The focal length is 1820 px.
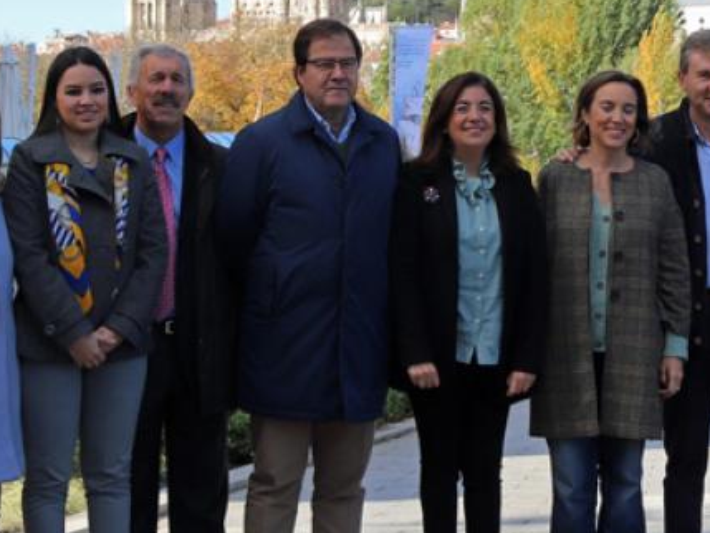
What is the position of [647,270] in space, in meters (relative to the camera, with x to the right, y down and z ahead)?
(1.00, 0.02, 6.20)

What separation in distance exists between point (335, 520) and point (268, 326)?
72 centimetres

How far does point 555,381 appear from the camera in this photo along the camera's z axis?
623 cm

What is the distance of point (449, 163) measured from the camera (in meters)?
6.14

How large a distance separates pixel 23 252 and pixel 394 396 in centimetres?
1208

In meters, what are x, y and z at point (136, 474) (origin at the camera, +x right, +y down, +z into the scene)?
(-0.73, 0.70, 6.37)

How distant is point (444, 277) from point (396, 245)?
0.63ft

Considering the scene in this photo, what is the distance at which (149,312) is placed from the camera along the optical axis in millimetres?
5921

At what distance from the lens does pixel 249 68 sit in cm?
5920

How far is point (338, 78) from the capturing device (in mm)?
6085

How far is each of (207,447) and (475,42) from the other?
69.4 m

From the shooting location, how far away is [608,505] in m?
6.35

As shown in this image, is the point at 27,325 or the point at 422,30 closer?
the point at 27,325

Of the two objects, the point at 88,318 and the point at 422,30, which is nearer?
the point at 88,318

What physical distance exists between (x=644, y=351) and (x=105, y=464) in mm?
1818

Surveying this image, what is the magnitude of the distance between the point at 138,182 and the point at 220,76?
175 feet

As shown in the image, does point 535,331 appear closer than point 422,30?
Yes

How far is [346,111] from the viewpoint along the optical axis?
6.20 m

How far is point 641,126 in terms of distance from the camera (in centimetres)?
627

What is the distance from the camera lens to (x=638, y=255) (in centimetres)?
619

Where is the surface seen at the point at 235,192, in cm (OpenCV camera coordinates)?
(-39, -24, 609)
